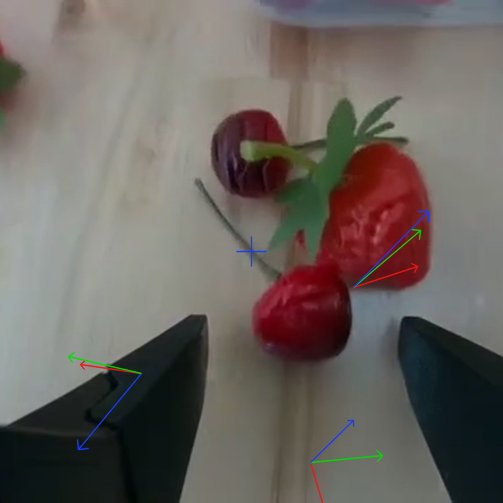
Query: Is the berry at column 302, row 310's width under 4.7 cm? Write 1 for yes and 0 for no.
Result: 1
